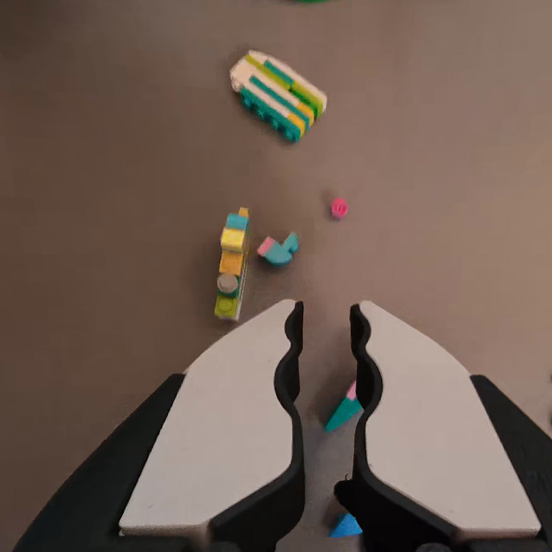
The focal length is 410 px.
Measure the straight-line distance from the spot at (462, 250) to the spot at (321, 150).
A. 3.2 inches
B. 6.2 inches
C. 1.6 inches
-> A.
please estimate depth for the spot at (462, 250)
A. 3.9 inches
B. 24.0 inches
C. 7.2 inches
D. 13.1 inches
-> C.
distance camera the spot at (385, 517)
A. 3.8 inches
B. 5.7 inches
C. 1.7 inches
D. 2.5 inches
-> D.
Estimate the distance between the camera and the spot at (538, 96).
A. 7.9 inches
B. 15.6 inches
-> A.
